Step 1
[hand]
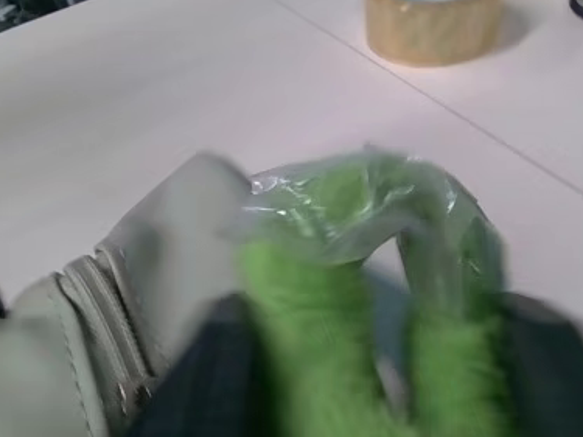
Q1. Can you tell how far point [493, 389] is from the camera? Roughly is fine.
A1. 0.07 m

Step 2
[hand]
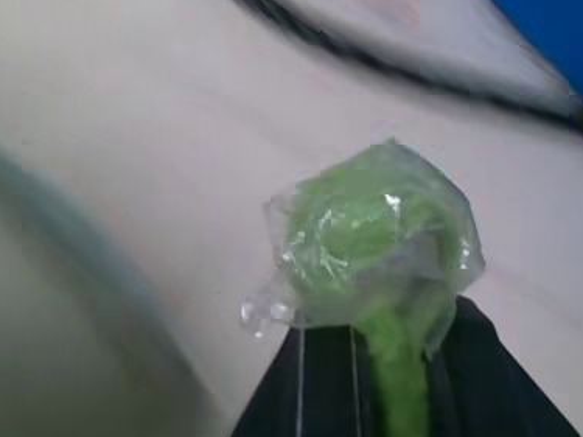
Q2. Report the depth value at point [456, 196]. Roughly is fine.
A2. 0.08 m

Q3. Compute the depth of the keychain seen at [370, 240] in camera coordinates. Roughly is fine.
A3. 0.08 m

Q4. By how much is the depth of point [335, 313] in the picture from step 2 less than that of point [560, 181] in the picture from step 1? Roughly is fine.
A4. 0.27 m

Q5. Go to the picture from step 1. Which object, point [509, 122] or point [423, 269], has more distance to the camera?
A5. point [509, 122]

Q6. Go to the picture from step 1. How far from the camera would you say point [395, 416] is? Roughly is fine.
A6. 0.07 m

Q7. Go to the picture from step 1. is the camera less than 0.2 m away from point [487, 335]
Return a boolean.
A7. true

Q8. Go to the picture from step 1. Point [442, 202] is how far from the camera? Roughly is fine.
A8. 0.08 m

